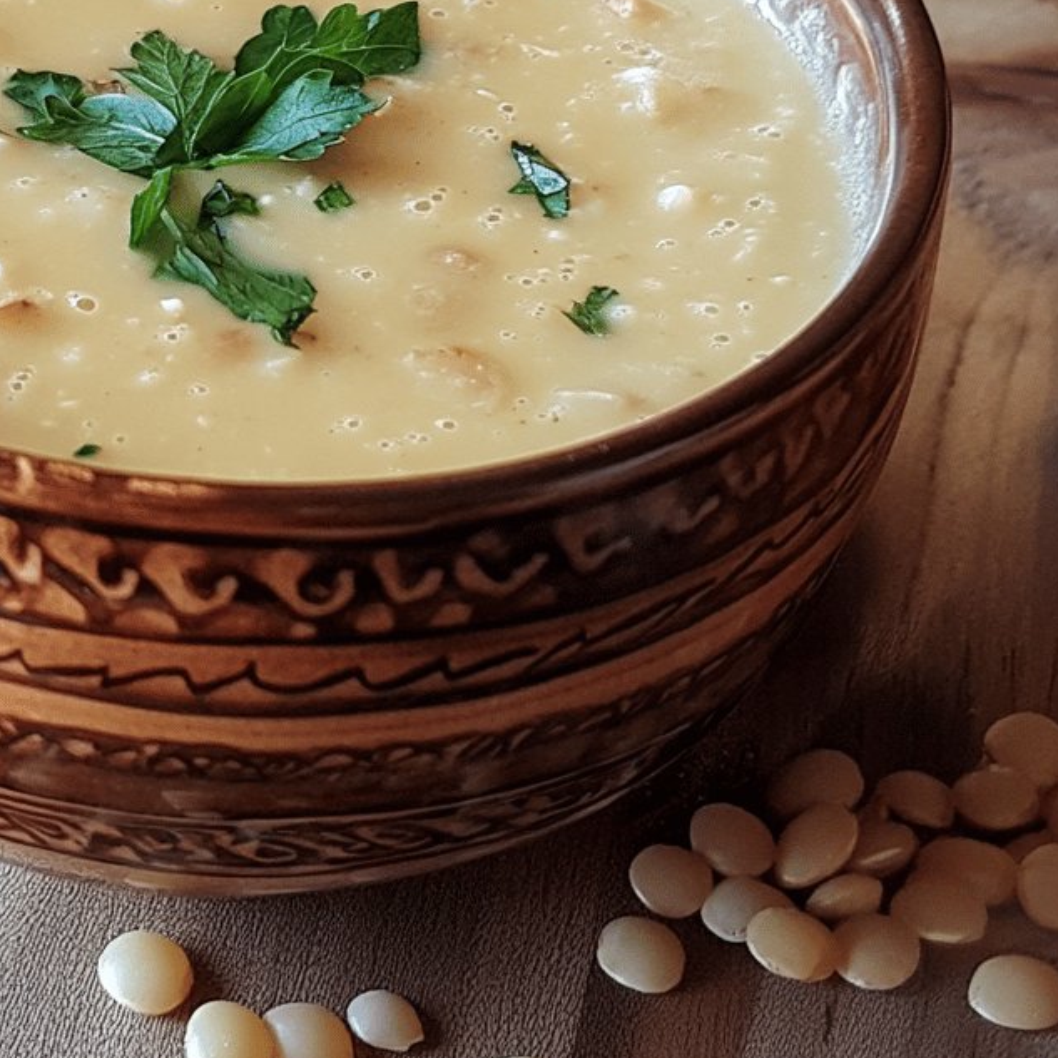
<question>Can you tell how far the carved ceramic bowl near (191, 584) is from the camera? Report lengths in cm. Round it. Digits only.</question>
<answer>33</answer>
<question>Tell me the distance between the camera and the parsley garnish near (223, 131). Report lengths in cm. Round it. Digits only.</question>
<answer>40</answer>
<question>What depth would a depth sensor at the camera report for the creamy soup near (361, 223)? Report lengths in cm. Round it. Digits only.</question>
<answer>39</answer>
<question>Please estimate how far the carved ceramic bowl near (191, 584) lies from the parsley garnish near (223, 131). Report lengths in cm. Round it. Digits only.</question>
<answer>8</answer>
